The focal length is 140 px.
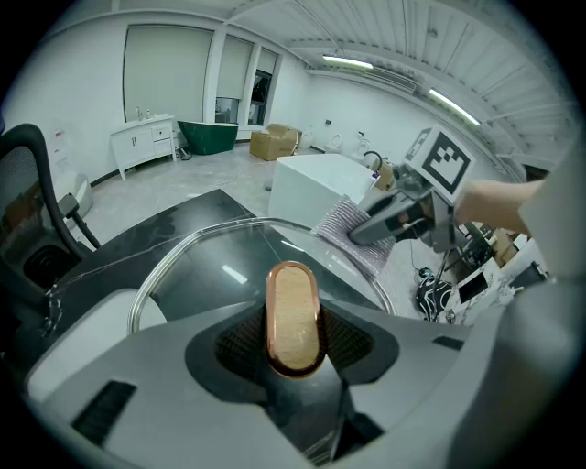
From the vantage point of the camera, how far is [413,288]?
110.2 centimetres

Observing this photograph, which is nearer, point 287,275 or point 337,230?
point 287,275

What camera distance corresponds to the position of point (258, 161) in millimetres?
2319

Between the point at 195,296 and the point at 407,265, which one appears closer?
the point at 195,296

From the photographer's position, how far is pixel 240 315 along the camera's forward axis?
70 millimetres

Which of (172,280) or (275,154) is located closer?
(172,280)

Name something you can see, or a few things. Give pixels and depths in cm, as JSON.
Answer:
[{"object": "copper-coloured oval knob", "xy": [291, 308], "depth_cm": 8.5}]

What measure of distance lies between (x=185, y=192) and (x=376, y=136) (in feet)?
14.741

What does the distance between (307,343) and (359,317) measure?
3.6 centimetres

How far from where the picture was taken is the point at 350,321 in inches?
2.46

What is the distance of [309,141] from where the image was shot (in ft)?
13.081

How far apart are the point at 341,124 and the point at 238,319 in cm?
489.6

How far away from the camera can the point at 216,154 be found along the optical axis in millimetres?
2222

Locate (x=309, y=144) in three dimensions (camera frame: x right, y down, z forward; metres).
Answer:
(0.567, -2.920, 4.037)

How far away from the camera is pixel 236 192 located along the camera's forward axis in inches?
60.12

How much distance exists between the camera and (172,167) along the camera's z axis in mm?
1640

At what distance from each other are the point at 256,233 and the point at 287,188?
960 mm

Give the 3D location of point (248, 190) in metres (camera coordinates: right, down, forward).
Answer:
(-0.530, -0.537, 1.621)
